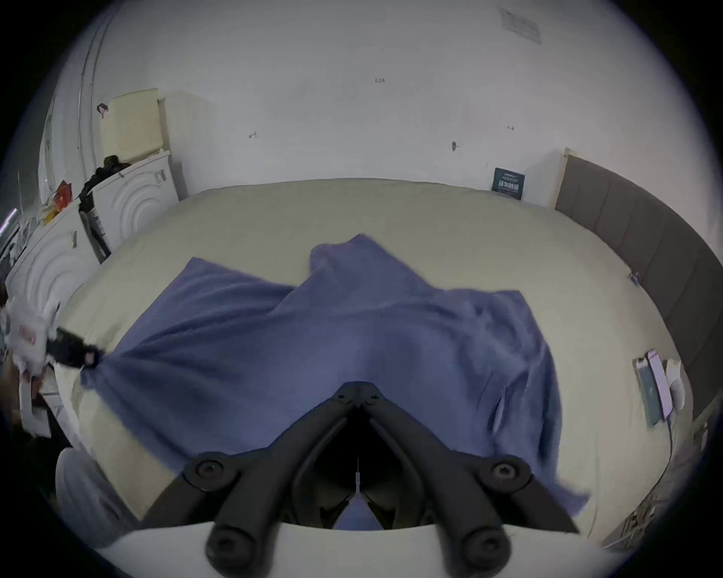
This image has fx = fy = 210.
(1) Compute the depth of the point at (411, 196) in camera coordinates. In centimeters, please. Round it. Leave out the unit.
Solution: 64
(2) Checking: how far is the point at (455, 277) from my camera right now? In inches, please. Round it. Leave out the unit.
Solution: 13
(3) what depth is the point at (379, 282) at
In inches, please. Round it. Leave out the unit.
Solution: 12
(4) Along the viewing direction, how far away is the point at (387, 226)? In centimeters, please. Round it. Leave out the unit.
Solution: 45
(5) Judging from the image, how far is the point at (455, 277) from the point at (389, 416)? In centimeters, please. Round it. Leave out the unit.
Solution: 29
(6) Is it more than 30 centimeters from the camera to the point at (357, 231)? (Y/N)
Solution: Y
